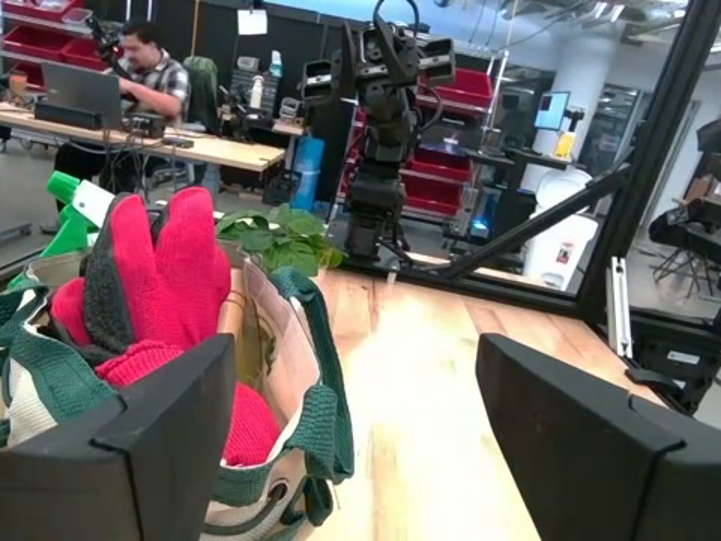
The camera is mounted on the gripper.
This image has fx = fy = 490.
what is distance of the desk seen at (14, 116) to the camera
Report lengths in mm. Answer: Close to 1941 mm.
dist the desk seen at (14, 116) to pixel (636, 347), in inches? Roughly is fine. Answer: roughly 93 in
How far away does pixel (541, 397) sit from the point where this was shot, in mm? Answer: Depth: 84 mm.
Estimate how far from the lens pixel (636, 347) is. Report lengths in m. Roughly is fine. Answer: 0.78 m or so.
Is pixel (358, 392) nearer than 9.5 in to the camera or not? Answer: nope
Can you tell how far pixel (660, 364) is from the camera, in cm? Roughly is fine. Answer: About 79 cm from the camera.
